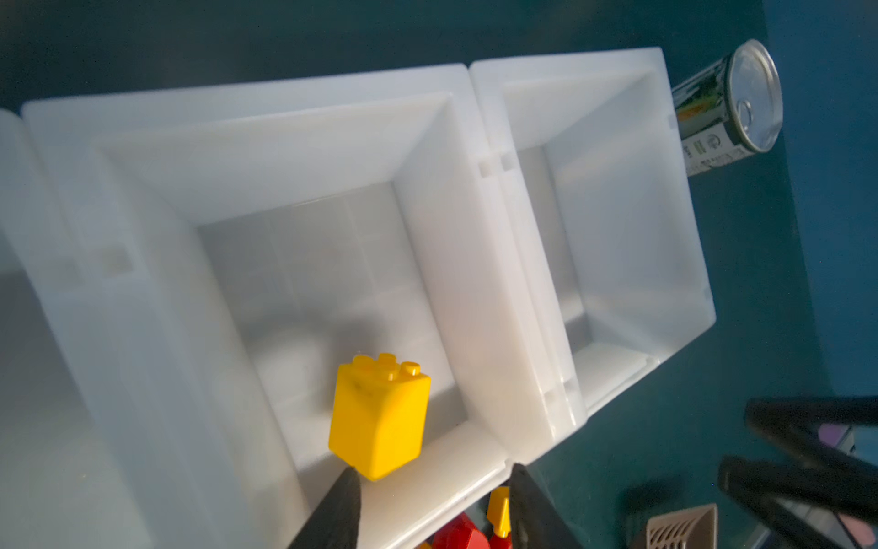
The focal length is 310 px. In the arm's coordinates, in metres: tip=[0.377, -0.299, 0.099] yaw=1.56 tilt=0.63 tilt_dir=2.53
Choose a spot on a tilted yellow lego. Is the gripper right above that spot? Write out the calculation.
Tilted yellow lego: pixel (380, 417)
Where the gripper would land: (392, 423)
Offset right in the picture ≈ -0.006 m
Offset up in the picture ≈ 0.003 m
Picture right, in the arm's axes = (cos(yaw), sin(yaw)) = (cos(1.56), sin(1.56)) = (0.011, 1.000)
Picture up, in the arm's axes = (-sin(yaw), cos(yaw)) = (-1.000, 0.011)
Move = offset right × picture right + offset up × picture up = -0.006 × (0.011, 1.000) + 0.003 × (-1.000, 0.011) = (-0.003, -0.006) m
Target = tip + move = (0.377, -0.299) + (-0.003, -0.006) = (0.374, -0.305) m
Length of the move = √((-0.003)² + (-0.006)²) = 0.007 m
Lined up (within 0.02 m)? 0.007 < 0.02, so yes
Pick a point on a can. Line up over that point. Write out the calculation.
Can: pixel (727, 104)
Where the gripper would land: (392, 423)
Offset right in the picture ≈ 0.241 m
Offset up in the picture ≈ 0.183 m
Picture right, in the arm's axes = (cos(yaw), sin(yaw)) = (cos(1.56), sin(1.56)) = (0.011, 1.000)
Picture up, in the arm's axes = (-sin(yaw), cos(yaw)) = (-1.000, 0.011)
Move = offset right × picture right + offset up × picture up = 0.241 × (0.011, 1.000) + 0.183 × (-1.000, 0.011) = (-0.180, 0.243) m
Target = tip + move = (0.377, -0.299) + (-0.180, 0.243) = (0.197, -0.056) m
Length of the move = √((-0.180)² + 0.243²) = 0.302 m
Lined up already (within 0.02 m)? 0.302 ≥ 0.02, so no
